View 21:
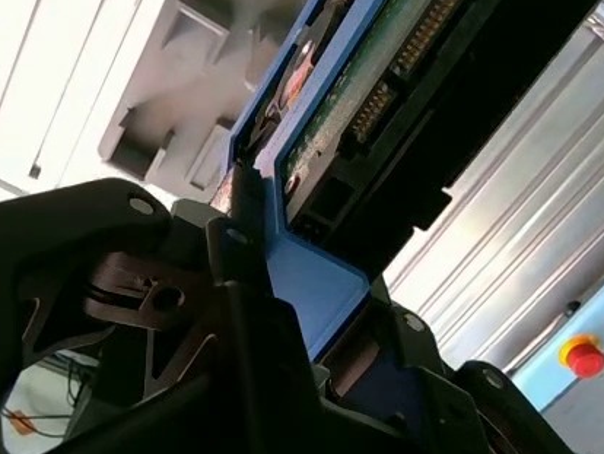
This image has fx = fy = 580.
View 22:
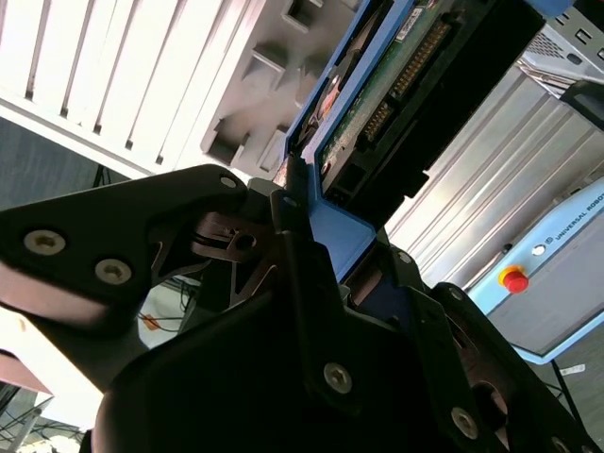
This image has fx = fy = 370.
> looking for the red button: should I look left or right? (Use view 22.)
Right
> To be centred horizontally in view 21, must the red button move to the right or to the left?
Left
